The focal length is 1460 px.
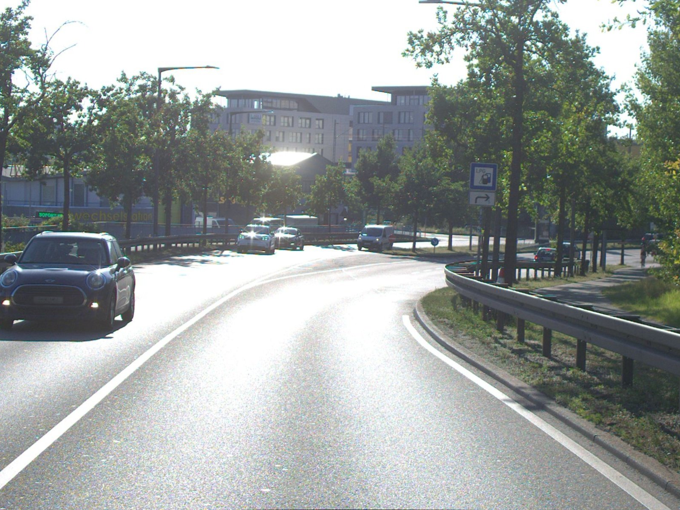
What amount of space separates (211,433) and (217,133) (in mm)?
62651

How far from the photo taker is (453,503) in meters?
8.25

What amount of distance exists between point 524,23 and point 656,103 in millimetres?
11394

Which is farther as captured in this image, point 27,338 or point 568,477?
point 27,338

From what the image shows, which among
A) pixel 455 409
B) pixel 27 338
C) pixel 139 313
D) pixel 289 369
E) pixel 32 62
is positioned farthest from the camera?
pixel 32 62

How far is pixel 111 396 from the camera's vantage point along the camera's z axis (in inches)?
514

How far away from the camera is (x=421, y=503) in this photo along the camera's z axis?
26.9 ft

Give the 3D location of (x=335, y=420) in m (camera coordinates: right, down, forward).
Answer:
(-0.04, 1.33, 11.76)

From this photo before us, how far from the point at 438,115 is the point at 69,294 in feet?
52.8

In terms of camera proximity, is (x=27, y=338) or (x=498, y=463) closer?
(x=498, y=463)

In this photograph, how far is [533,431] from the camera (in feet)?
36.9

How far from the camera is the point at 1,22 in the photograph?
35914 millimetres

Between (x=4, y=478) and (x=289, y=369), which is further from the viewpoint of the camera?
(x=289, y=369)

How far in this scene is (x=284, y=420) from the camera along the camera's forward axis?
11688mm

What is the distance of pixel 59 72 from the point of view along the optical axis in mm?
37060

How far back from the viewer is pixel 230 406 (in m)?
12.6

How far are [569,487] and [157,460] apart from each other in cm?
274

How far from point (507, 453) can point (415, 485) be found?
1.51 meters

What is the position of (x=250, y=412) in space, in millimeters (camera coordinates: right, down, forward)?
(-759, 1315, 12286)

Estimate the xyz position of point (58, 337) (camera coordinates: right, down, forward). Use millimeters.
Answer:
(-3781, 1098, 19545)

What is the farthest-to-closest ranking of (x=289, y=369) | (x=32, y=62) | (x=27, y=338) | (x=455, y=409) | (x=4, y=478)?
(x=32, y=62) → (x=27, y=338) → (x=289, y=369) → (x=455, y=409) → (x=4, y=478)

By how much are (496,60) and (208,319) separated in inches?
252

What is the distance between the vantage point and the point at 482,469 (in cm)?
946
